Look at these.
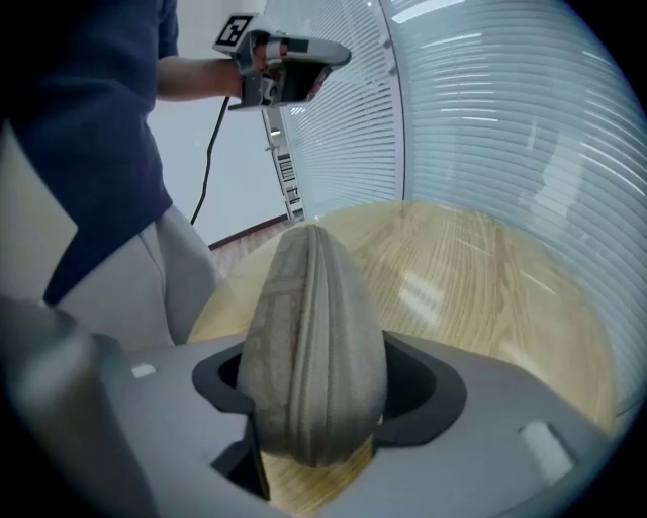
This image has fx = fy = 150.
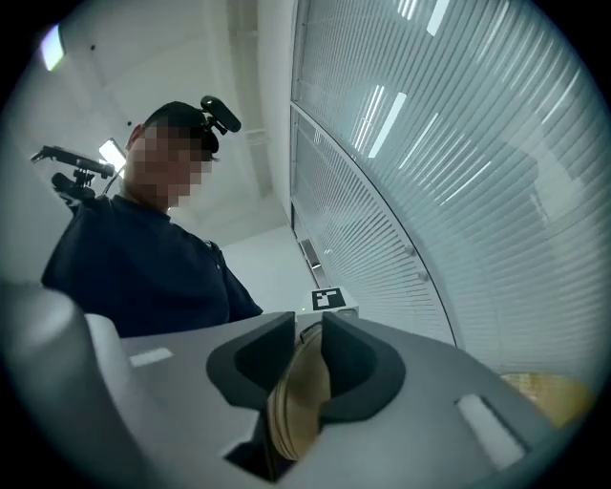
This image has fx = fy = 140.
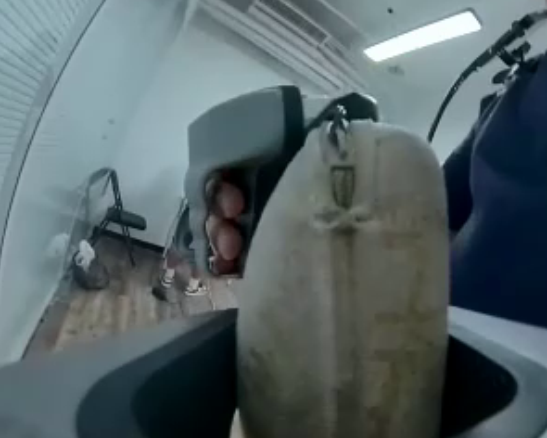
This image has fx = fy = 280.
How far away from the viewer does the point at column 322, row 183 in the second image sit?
0.97m

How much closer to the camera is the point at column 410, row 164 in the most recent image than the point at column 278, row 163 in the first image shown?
1.93m

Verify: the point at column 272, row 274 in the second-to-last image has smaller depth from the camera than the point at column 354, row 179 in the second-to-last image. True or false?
False

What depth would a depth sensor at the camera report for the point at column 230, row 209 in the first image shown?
1.99m

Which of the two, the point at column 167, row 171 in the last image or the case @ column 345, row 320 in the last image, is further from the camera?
The point at column 167, row 171 in the last image

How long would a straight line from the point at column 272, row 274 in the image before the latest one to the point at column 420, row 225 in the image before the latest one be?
2.34m

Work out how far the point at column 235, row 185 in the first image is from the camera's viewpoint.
1.87m

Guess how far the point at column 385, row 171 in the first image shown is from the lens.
0.50m

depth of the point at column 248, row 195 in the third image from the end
2.03m

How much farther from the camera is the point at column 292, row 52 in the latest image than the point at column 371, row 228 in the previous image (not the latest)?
2.16m

